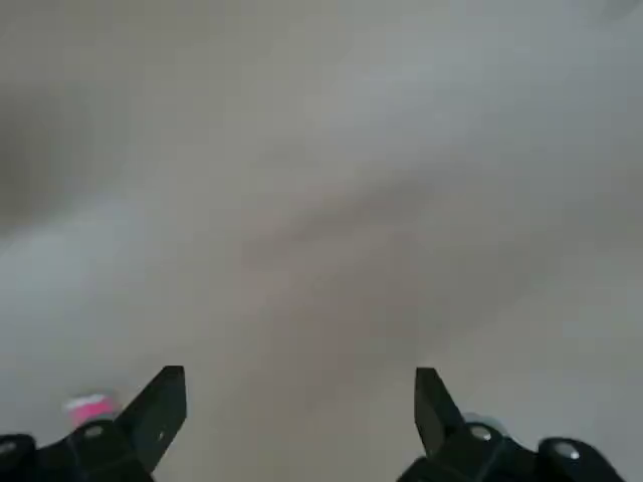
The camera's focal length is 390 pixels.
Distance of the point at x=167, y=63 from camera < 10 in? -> No.
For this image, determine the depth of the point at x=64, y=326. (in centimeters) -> Looking through the camera, the point at x=64, y=326 is about 37.4 cm away.
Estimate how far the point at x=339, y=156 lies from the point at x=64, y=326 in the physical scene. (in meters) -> The vector from the point at x=64, y=326 to the point at x=339, y=156 has a length of 0.322 m.
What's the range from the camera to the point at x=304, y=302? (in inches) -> From the viewpoint of this photo, the point at x=304, y=302 is 16.9 in away.
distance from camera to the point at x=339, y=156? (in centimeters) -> The point at x=339, y=156 is at a depth of 41.7 cm.
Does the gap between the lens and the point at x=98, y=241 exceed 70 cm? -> No.
